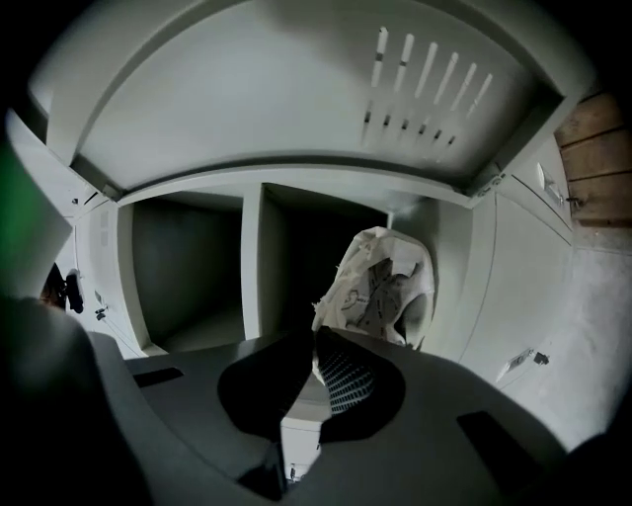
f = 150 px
viewer distance to the spot at pixel column 407, row 354 = 6.3 cm.
depth reading for the spot at pixel column 397, row 126 = 6.2 cm.
viewer distance to the spot at pixel column 385, row 159 = 9.0 cm.
viewer distance to the spot at pixel column 277, row 150 = 9.0 cm.
the spot at pixel column 248, row 329 distance from viewpoint = 16.7 cm.
